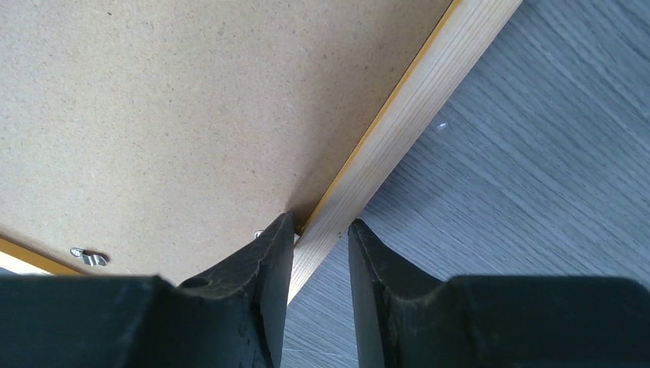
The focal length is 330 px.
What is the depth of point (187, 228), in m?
0.17
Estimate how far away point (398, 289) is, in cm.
6.9
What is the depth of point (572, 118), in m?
0.12
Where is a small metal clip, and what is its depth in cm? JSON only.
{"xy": [93, 258], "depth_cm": 19.2}
